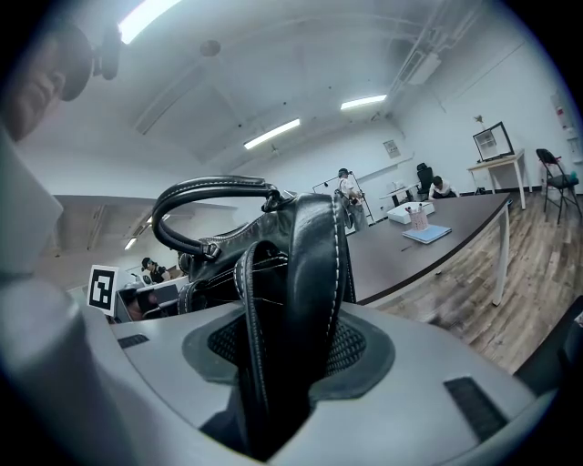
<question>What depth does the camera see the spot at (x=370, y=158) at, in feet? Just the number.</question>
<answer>11.5</answer>
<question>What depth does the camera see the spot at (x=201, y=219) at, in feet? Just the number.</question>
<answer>14.6</answer>
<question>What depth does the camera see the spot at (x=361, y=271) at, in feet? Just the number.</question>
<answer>1.8</answer>
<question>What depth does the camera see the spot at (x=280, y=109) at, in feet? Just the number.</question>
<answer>8.0</answer>
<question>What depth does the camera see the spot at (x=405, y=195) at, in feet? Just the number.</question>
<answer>10.3</answer>
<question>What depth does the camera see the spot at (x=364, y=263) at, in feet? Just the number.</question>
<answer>1.9</answer>
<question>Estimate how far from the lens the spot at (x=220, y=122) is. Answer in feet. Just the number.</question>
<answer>7.1</answer>
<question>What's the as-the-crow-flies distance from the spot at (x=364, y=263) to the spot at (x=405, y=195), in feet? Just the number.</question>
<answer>13.2</answer>
